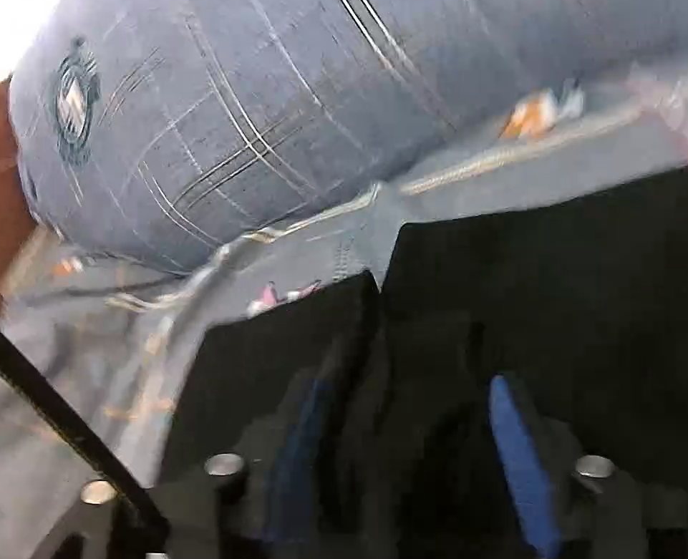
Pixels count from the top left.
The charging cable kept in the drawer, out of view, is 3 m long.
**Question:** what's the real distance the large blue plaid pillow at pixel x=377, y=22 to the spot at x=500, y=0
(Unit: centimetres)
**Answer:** 10cm

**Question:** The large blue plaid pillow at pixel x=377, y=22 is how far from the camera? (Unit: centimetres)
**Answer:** 32cm

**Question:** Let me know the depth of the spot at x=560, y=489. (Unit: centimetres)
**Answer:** 7cm

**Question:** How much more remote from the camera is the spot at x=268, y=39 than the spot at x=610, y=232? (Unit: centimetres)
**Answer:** 22cm

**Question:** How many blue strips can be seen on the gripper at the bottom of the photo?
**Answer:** Two

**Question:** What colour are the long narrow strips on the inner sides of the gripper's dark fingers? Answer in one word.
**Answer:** Blue

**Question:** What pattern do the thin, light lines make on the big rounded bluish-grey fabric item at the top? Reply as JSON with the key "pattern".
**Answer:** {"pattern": "plaid"}

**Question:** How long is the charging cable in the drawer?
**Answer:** 3 m

